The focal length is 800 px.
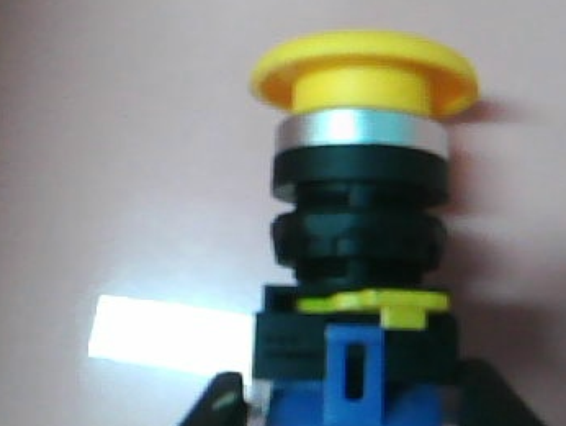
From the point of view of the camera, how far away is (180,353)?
154 millimetres

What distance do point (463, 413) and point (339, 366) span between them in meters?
0.016

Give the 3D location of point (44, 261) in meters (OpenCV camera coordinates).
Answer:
(-0.045, 0.009, 0.160)

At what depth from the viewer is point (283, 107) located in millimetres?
138

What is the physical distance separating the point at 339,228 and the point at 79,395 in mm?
73

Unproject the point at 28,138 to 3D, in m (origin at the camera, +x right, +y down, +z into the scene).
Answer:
(-0.050, -0.015, 0.163)

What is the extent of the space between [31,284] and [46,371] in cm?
1.7

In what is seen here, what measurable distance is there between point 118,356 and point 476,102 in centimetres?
8.4

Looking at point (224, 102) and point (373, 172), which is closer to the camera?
point (373, 172)

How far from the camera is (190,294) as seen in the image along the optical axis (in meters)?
0.155

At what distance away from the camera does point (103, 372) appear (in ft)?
0.508

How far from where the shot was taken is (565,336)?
5.74 inches

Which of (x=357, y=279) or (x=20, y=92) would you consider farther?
(x=20, y=92)

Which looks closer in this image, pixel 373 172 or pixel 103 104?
pixel 373 172

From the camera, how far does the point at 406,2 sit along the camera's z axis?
160 millimetres

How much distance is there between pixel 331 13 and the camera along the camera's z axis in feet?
0.529

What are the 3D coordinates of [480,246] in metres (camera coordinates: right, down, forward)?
(0.037, 0.006, 0.150)

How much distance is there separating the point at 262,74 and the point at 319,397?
0.162 ft

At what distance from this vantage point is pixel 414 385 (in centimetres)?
10.4

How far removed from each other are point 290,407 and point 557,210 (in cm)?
7.4

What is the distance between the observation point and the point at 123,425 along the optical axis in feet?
0.502
